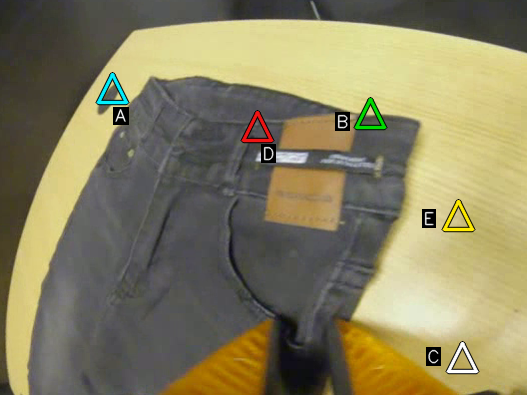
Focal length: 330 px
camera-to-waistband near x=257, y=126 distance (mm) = 207
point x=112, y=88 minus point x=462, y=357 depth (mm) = 329
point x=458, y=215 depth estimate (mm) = 125
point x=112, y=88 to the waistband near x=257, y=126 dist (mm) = 350
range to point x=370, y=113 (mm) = 169
